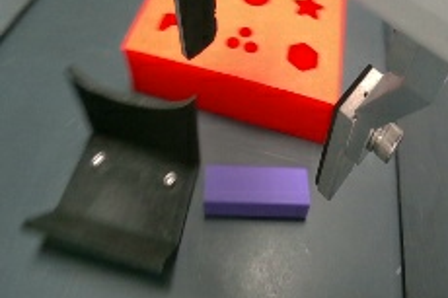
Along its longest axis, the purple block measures 10 cm.
